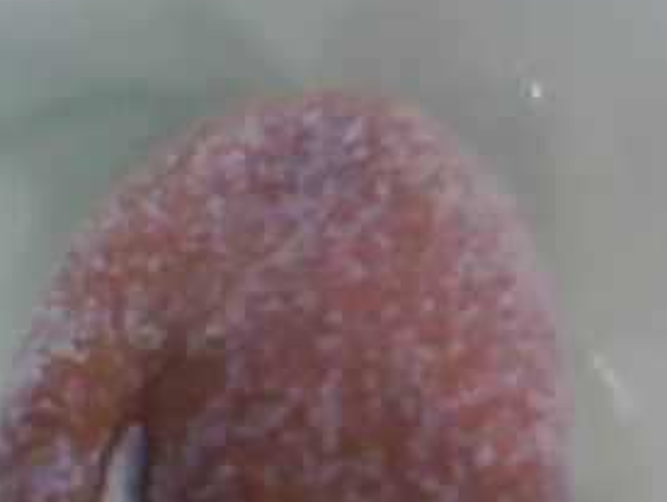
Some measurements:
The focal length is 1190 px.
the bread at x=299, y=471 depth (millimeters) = 92
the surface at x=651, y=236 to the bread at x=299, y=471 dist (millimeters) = 84
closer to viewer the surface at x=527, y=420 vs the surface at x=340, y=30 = surface at x=527, y=420
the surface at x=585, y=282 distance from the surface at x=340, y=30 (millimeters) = 47
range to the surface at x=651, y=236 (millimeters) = 161
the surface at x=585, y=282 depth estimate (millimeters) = 164
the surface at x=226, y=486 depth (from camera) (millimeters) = 91
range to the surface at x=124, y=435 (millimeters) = 91
